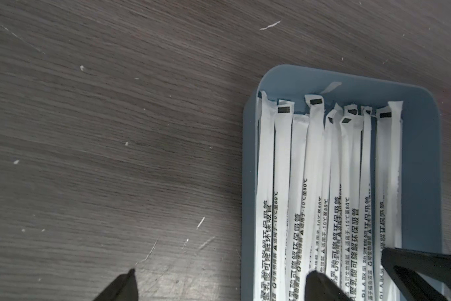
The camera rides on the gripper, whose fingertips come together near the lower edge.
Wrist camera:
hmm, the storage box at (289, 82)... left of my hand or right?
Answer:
right
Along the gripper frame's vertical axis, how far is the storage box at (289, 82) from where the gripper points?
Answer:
6.2 centimetres up
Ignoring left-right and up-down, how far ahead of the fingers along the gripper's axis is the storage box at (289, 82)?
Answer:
about 12.5 centimetres
